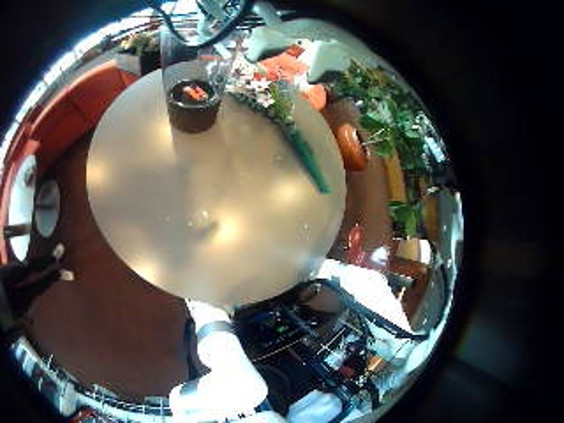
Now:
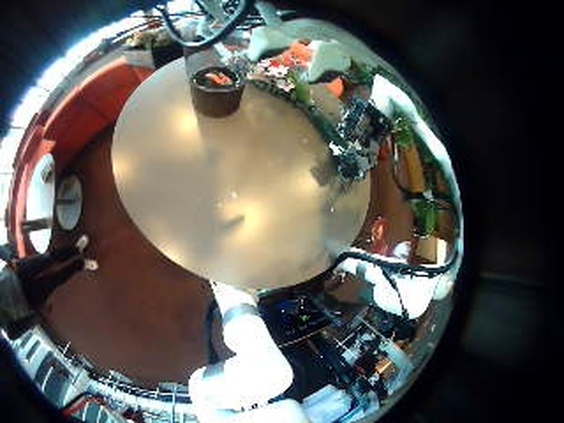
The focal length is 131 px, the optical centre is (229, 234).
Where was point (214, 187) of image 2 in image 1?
[186, 203]
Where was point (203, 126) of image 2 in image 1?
[178, 141]
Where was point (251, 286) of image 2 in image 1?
[224, 302]
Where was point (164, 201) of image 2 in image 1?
[137, 216]
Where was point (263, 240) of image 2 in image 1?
[236, 256]
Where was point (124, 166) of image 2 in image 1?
[96, 179]
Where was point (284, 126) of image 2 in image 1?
[261, 141]
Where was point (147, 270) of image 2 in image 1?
[124, 281]
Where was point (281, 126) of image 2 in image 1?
[257, 141]
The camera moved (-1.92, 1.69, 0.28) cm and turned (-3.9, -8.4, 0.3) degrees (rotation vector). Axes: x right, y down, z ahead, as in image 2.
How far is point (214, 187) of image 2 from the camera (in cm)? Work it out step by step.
Same point in image 1: (186, 203)
Lens distortion: small
With the camera's turn undone = (186, 203) rotated by (3.9, 8.4, -0.3) degrees = (206, 195)
Parallax in x = 206 - 214 = -8 px, too small to triangulate
Depth ≈ 28.7 cm
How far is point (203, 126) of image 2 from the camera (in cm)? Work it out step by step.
Same point in image 1: (178, 141)
Lens distortion: too large to triangulate
Depth ≈ 25.8 cm
